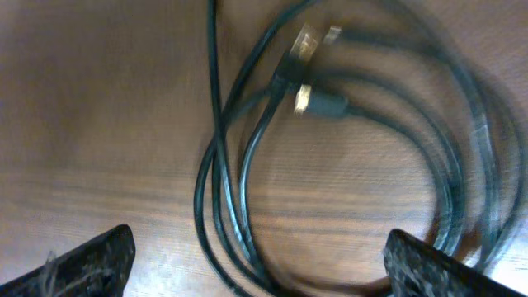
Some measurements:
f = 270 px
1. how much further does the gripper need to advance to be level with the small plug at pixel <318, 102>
0.079 meters.
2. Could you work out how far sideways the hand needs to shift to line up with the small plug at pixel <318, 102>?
Right: 0.032 meters.
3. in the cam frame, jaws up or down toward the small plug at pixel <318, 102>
Up.
